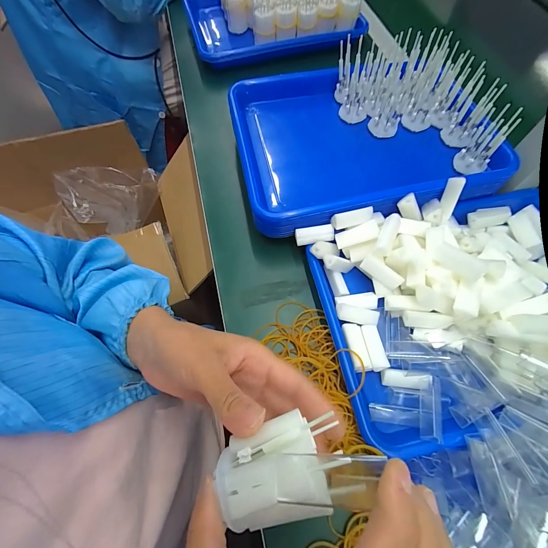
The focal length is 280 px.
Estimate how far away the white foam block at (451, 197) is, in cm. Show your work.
Edges: (460, 177), (440, 224)
Physical size ≈ 6.0 cm
Size in pixels = √((460 - 440)² + (224 - 177)²) = 51 px
Depth = focal length · physical size / size in pixels = 280 · 6.0 / 51 = 32.9 cm
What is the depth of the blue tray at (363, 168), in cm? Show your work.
Edges: (250, 211), (517, 154)
Physical size ≈ 39.0 cm
Size in pixels = √((517 - 250)² + (211 - 154)²) = 273 px
Depth = focal length · physical size / size in pixels = 280 · 39.0 / 273 = 40.0 cm
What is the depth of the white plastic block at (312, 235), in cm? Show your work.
Edges: (295, 238), (334, 232)
Physical size ≈ 4.7 cm
Size in pixels = √((334 - 295)² + (238 - 232)²) = 39 px
Depth = focal length · physical size / size in pixels = 280 · 4.7 / 39 = 33.7 cm
